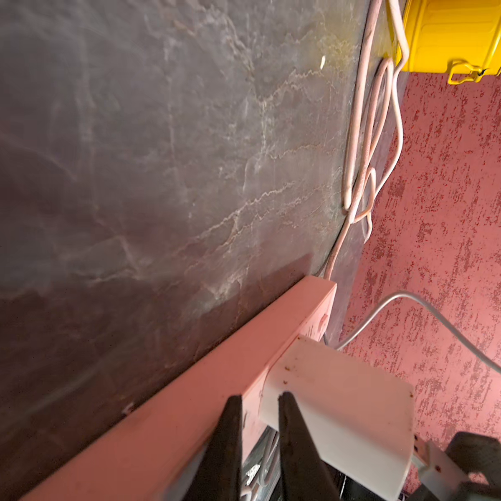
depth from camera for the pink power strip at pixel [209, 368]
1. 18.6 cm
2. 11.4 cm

2

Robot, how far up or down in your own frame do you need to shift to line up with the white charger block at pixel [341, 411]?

down 1.2 cm

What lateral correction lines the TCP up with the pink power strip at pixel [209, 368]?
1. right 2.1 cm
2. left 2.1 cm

2

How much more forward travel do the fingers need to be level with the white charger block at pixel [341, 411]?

0.7 cm

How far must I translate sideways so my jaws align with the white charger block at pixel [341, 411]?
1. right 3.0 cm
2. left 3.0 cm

1

